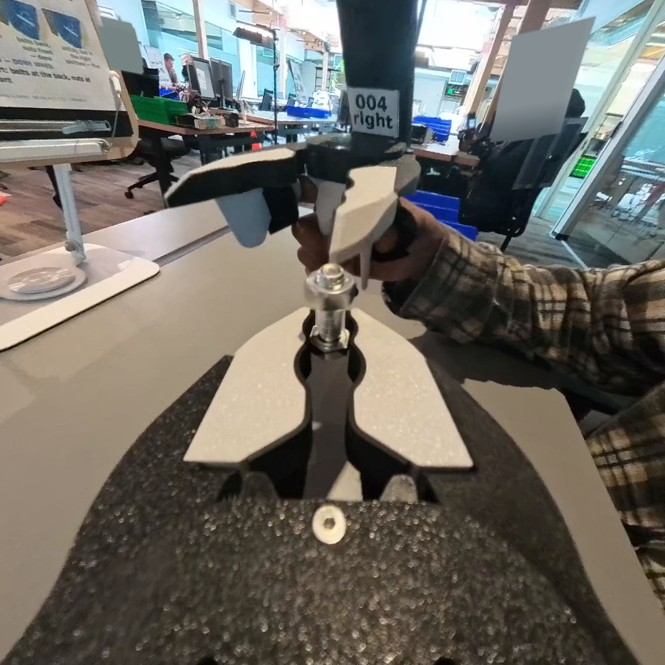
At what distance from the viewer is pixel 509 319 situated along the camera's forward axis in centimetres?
29.6

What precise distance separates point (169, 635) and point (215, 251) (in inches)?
20.96

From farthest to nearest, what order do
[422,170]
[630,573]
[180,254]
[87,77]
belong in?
[422,170]
[180,254]
[87,77]
[630,573]

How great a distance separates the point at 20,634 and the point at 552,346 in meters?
0.454

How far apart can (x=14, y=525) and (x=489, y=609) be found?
0.272m

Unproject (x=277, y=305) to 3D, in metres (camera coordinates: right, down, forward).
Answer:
(-0.078, -0.038, 0.395)

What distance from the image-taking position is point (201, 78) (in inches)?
107.14

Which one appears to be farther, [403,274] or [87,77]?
[87,77]

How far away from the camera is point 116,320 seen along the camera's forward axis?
12.98 inches

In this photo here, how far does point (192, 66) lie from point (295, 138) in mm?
1497

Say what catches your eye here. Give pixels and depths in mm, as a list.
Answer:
- steel nut [330, 291]: 91 mm
- steel bolt [328, 324]: 104 mm
- grey table [144, 378]: 272 mm

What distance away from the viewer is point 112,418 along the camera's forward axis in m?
0.236

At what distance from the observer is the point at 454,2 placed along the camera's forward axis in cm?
470.5

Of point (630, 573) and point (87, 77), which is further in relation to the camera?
point (87, 77)

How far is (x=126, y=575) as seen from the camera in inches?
1.69

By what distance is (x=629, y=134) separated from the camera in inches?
109.21

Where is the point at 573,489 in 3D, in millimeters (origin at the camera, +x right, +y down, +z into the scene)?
(208, 136, 241)

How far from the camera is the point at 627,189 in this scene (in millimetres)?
2717
